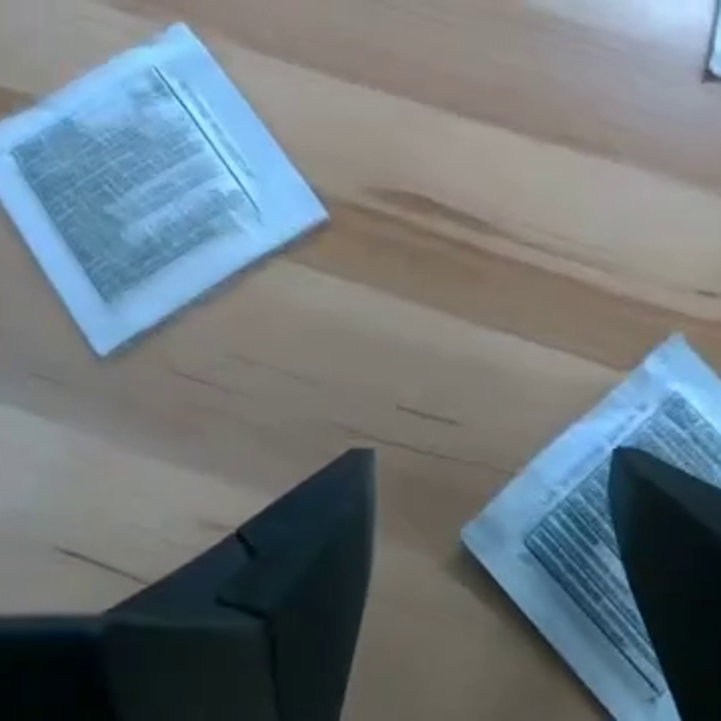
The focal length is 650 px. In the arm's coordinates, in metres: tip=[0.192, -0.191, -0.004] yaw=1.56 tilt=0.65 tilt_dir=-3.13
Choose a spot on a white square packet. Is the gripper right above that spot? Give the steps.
White square packet: pixel (585, 551)
Spot straight below the gripper: (497, 476)
Gap right in the picture ≈ 0.015 m
Gap up in the picture ≈ -0.012 m
Picture right, in the arm's axes = (cos(yaw), sin(yaw)) = (cos(1.56), sin(1.56)) = (0.011, 1.000)
Picture up, in the arm's axes = (-sin(yaw), cos(yaw)) = (-1.000, 0.011)
Move = gap right · picture right + gap up · picture up = 0.015 · (0.011, 1.000) + (-0.012) · (-1.000, 0.011) = (0.012, 0.015) m
Goal = tip + move = (0.192, -0.191) + (0.012, 0.015) = (0.204, -0.176) m
Length of the move = √(0.012² + 0.015²) = 0.019 m
Lined up (within 0.02 m)? 0.019 < 0.02, so yes
